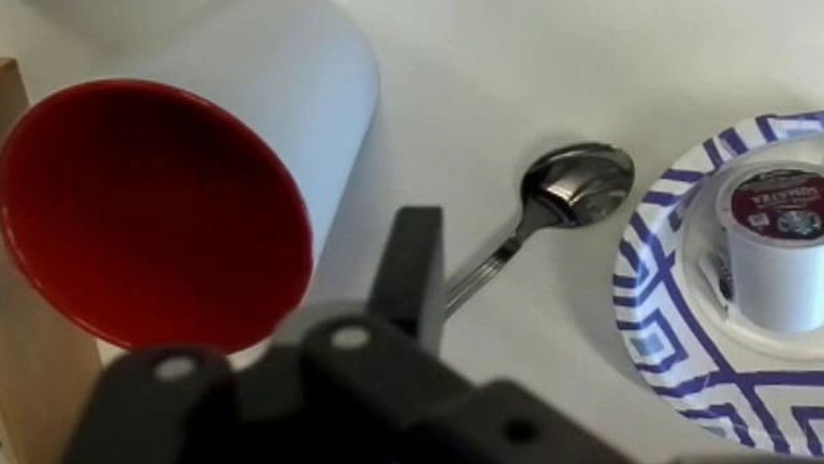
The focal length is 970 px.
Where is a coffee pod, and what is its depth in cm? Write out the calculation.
Location: (789, 283)
Edge pixels: (752, 324), (798, 160)
Size in pixels = sqrt((798 - 752)^2 + (324 - 160)^2) = 170 px
Physical size ≈ 6.2 cm
Distance from the camera = focal length * physical size / size in pixels = 970 * 6.2 / 170 = 35.4 cm
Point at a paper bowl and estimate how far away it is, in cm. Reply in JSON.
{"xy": [815, 419], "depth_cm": 38.2}
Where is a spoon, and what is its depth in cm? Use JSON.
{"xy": [577, 185], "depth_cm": 35.9}
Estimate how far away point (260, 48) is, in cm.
29.3
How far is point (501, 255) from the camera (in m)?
0.38
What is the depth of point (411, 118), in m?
0.37
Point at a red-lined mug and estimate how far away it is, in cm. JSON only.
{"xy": [155, 217], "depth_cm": 30.4}
